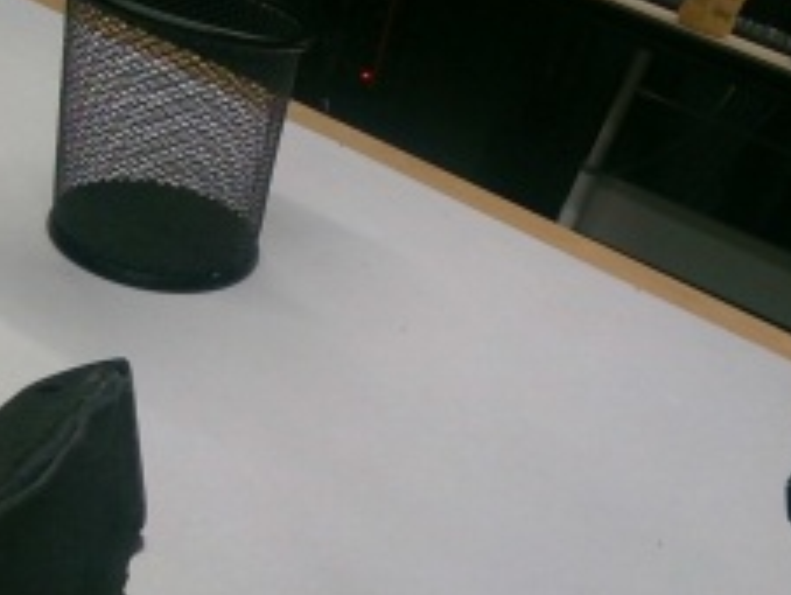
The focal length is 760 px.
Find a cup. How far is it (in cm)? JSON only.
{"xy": [169, 117], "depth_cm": 25.0}
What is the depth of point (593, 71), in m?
1.596
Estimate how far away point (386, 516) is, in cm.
22.4
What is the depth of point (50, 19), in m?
0.514
